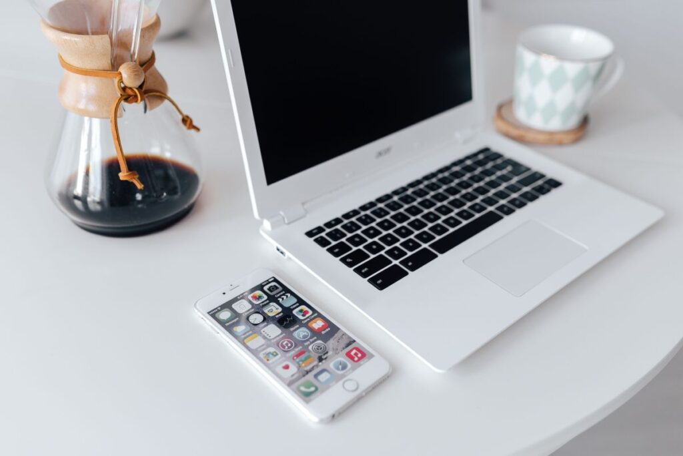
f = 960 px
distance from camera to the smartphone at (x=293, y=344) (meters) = 0.772
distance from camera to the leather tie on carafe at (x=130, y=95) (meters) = 0.807
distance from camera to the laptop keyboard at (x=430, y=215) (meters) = 0.906
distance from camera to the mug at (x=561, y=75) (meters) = 1.025
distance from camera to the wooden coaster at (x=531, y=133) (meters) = 1.058
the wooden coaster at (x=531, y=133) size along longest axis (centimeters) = 9.8
